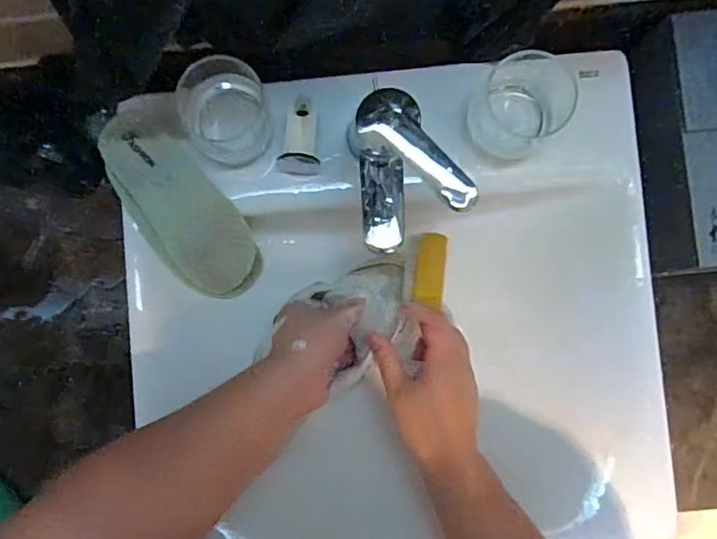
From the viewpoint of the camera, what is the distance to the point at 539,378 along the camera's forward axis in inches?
22.43

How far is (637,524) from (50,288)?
65.9 centimetres

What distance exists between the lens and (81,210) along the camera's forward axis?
64.7cm

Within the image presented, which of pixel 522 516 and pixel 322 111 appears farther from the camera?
pixel 322 111

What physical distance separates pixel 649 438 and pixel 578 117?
29.4cm

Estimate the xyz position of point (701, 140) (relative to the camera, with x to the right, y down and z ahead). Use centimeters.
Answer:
(29.4, -11.0, 52.4)

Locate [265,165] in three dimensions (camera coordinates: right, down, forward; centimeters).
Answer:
(-8.6, -9.3, 50.8)

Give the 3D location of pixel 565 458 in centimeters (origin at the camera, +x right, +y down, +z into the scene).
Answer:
(19.1, 17.8, 54.4)

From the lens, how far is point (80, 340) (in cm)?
63.6

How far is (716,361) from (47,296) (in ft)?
2.54

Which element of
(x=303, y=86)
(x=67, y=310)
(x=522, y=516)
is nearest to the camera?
(x=522, y=516)

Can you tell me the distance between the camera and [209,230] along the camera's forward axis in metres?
0.52

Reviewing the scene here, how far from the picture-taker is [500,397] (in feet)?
1.91

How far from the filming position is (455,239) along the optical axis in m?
0.60

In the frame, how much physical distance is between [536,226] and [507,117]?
113 mm

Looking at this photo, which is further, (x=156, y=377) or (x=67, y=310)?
(x=67, y=310)

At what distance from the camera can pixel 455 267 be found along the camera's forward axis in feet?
1.98

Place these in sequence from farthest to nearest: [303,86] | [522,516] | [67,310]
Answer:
[67,310] → [303,86] → [522,516]

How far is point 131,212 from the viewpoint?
0.50 meters

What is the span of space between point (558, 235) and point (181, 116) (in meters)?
0.37

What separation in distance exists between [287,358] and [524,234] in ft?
0.89

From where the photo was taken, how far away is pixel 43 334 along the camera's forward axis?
2.090ft

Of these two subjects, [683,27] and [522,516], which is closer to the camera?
[522,516]
